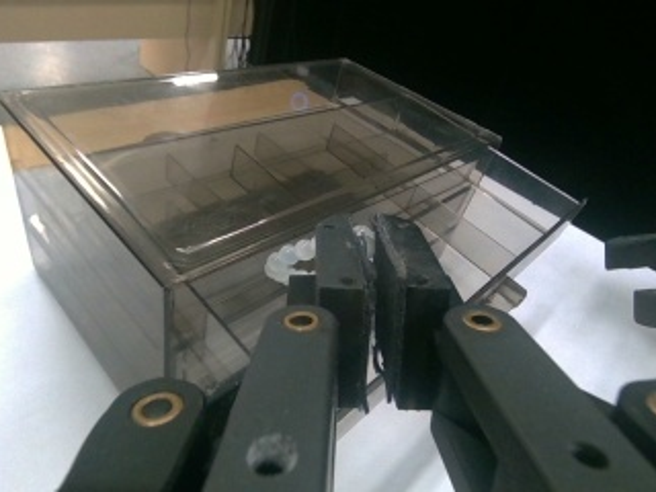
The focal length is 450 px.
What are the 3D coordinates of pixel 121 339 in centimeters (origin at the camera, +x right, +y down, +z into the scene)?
(-8.1, 3.7, 17.2)

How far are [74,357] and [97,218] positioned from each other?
0.103 m

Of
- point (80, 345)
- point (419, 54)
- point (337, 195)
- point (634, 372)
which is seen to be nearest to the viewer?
point (337, 195)

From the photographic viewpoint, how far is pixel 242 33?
5.098 ft

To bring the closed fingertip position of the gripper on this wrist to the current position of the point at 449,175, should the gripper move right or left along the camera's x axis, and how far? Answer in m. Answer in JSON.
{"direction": "right", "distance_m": 0.062}

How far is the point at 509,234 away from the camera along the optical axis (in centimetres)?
27.7

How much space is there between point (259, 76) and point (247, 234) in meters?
0.153

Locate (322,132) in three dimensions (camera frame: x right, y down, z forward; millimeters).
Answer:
(-3, -71, 279)

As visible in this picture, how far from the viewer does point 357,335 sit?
0.082m

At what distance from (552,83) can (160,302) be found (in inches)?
34.16

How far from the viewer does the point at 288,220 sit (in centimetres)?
16.4

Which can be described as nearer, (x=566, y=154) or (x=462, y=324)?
(x=462, y=324)

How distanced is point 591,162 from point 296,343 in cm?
88.4

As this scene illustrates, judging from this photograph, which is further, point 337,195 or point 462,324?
point 337,195

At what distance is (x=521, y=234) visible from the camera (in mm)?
272

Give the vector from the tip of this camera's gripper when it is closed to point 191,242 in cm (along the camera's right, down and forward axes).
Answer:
(-5.1, -0.3, 2.9)

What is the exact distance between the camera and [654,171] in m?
0.733

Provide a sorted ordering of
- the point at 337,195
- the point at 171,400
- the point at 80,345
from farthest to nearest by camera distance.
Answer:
the point at 80,345 → the point at 337,195 → the point at 171,400

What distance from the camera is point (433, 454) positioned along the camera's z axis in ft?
0.727

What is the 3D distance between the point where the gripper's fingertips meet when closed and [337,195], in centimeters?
7.4

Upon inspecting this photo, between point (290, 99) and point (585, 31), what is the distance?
27.23 inches

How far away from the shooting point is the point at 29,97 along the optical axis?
7.40 inches

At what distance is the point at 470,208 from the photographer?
292mm

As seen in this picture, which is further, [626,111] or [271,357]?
[626,111]

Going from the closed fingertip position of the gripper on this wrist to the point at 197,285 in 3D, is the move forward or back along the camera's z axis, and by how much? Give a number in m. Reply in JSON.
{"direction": "forward", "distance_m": 0.023}

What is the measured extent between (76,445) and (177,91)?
0.572 ft

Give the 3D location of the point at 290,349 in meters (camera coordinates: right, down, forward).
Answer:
(-0.006, 0.016, 0.067)
